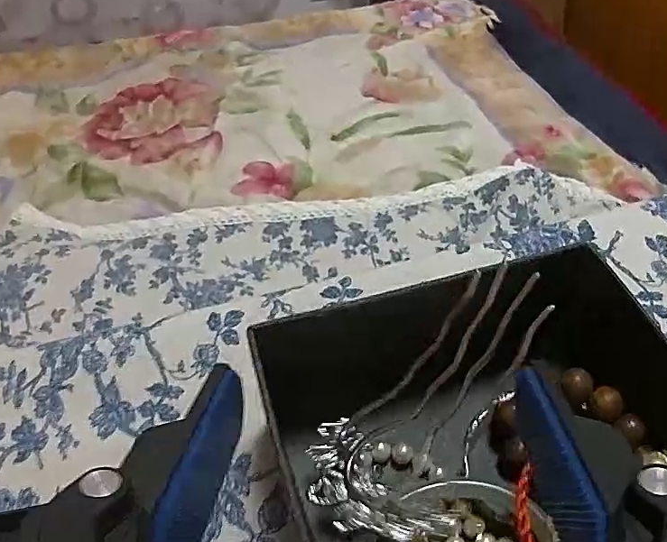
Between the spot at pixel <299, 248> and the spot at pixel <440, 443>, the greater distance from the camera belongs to the spot at pixel <299, 248>.
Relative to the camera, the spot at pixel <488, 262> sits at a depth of 26.4cm.
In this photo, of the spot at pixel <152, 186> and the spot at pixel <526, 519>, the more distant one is the spot at pixel <152, 186>.
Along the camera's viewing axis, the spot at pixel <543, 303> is 19.8cm out.
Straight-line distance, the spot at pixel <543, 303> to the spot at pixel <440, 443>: 6.5cm.
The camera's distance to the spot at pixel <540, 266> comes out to 18.8cm.
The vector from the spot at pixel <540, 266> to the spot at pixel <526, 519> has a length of 8.8cm.
